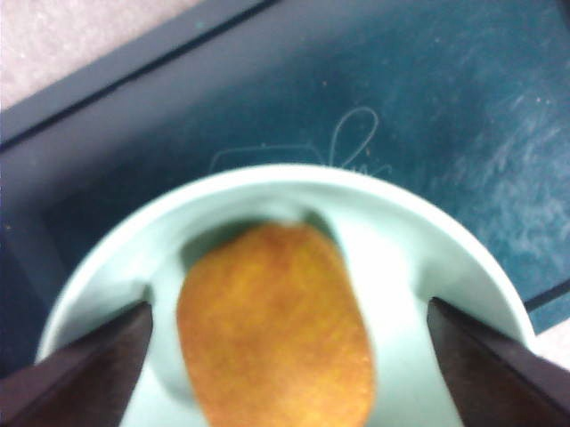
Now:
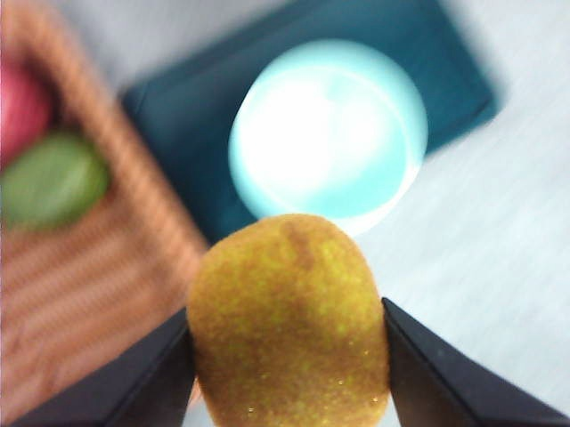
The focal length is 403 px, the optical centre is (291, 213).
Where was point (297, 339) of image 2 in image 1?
moved
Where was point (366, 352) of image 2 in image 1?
moved
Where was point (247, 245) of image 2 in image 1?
moved
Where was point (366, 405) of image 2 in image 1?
moved
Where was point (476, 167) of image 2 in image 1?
out of view
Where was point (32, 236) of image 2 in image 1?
out of view
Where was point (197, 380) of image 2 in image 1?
on the gripper
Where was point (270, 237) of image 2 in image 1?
moved
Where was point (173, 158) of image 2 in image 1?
out of view
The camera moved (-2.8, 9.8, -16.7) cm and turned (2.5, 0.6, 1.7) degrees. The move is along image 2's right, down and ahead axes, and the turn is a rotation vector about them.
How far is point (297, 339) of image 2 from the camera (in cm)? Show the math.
Match in image 1: it moved, so can't triangulate
Depth ≈ 10.1 cm
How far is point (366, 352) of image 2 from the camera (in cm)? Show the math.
Match in image 1: it moved, so can't triangulate
Depth ≈ 10.3 cm
